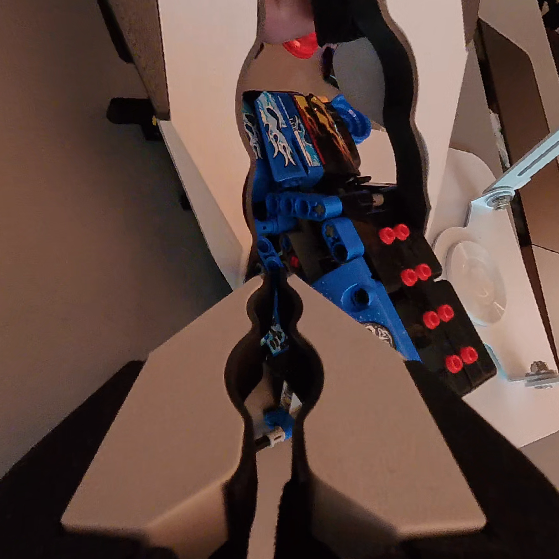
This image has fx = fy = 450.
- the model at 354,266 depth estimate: 5.6 inches.
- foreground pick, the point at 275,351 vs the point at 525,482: The point at 525,482.
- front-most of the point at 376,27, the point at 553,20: The point at 376,27.
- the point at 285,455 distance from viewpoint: 7.8 inches.
